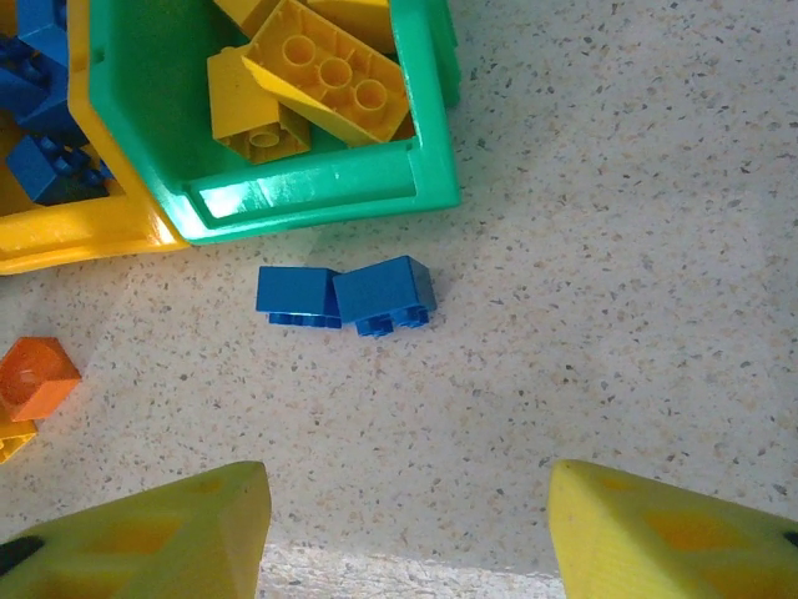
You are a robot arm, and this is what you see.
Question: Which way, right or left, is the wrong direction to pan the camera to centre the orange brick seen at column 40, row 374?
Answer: right

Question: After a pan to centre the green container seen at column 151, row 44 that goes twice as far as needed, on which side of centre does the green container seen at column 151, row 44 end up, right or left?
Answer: right

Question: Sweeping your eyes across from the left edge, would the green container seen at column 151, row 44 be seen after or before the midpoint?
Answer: before

